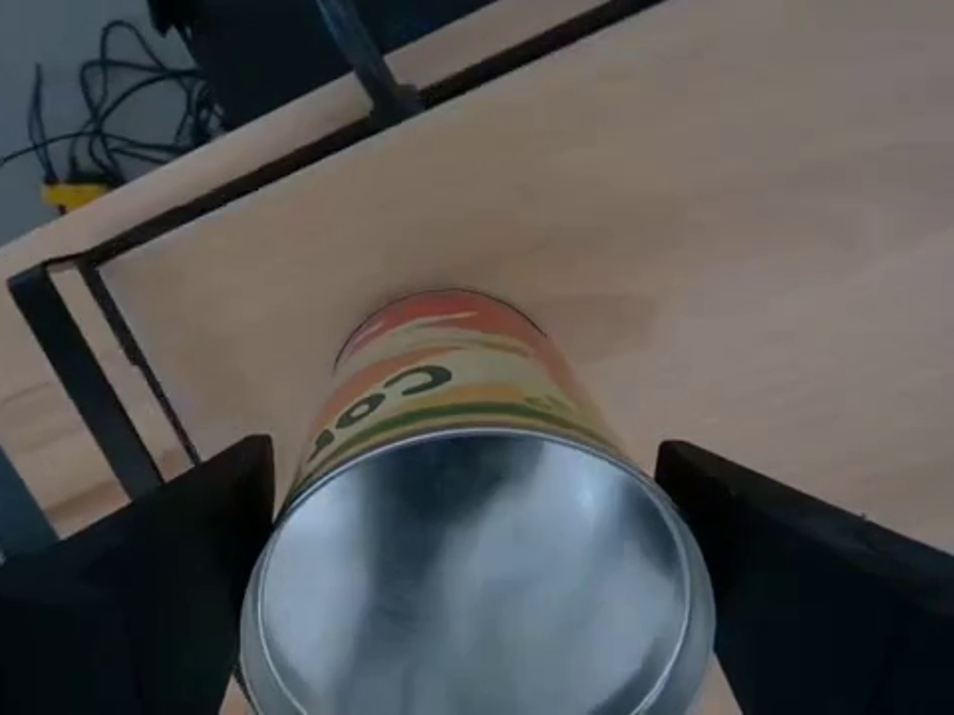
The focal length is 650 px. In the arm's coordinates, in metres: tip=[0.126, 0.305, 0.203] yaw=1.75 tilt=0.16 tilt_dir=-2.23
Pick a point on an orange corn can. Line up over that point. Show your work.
Orange corn can: pixel (466, 527)
Where the gripper would land: (480, 475)
Gap right in the image ≈ -0.001 m
Gap up in the image ≈ 0.001 m
Image right, in the arm's axes = (cos(yaw), sin(yaw)) = (cos(1.75), sin(1.75)) = (-0.178, 0.984)
Image up, in the arm's axes = (-sin(yaw), cos(yaw)) = (-0.984, -0.178)
Move = gap right · image right + gap up · image up = -0.001 · (-0.178, 0.984) + 0.001 · (-0.984, -0.178) = (-0.001, -0.001) m
Target = tip + move = (0.126, 0.305) + (-0.001, -0.001) = (0.125, 0.304) m
Length of the move = √((-0.001)² + (-0.001)²) = 0.001 m
Lined up to begin with (within 0.02 m)? 0.001 < 0.02, so yes
